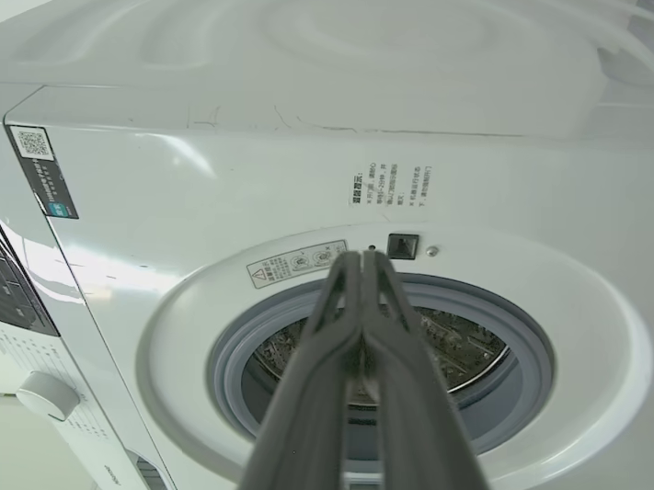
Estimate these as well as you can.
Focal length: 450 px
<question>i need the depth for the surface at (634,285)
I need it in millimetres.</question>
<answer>327 millimetres</answer>
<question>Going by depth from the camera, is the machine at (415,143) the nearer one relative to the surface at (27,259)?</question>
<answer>yes</answer>
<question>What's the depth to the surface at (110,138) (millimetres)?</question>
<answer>277 millimetres</answer>
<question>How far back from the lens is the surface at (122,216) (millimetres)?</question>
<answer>315 millimetres</answer>
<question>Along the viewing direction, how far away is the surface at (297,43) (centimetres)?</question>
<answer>39 centimetres</answer>
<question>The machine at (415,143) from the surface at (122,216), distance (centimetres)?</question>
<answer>20 centimetres</answer>
